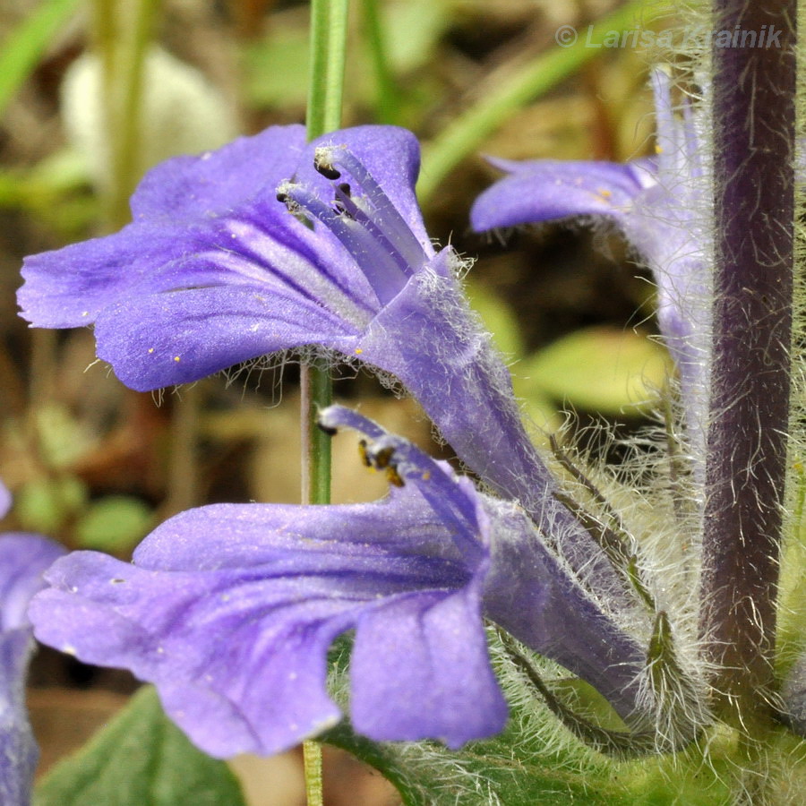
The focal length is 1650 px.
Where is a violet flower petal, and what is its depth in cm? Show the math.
Pixel: (286, 617)
Opposite edges: (31, 606), (483, 635)
Span in the image = √((483 - 31)² + (635 - 606)²) = 453 px
Actual span ≈ 1.1 cm
Depth = focal length · actual span / span in the image = 1650 · 1.1 / 453 = 4.0 cm
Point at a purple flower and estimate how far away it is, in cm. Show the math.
Pixel: (302, 292)
Opposite edges: (132, 207), (624, 596)
Span in the image = √((624 - 132)² + (596 - 207)²) = 627 px
Actual span ≈ 1.8 cm
Depth = focal length · actual span / span in the image = 1650 · 1.8 / 627 = 4.7 cm
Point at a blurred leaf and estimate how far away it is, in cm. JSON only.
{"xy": [598, 370], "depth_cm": 8.1}
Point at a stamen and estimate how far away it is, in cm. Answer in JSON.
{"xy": [352, 239], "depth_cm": 4.7}
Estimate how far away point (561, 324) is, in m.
0.092
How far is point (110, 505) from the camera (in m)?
0.083
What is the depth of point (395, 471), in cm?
4.3
